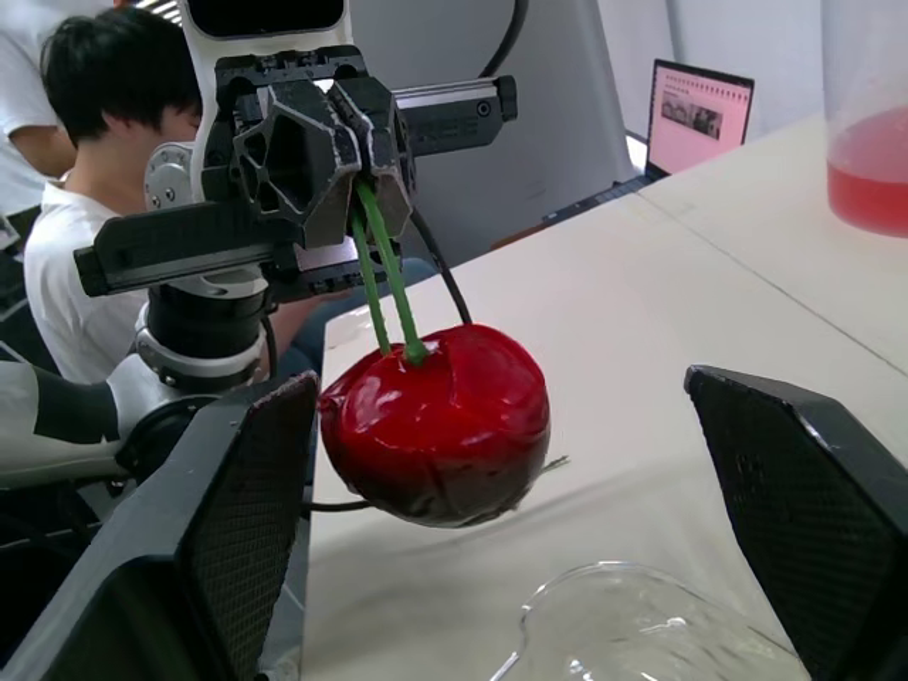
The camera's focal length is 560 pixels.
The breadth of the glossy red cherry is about 37 millimeters.
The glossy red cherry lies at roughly 82 millimeters from the camera.
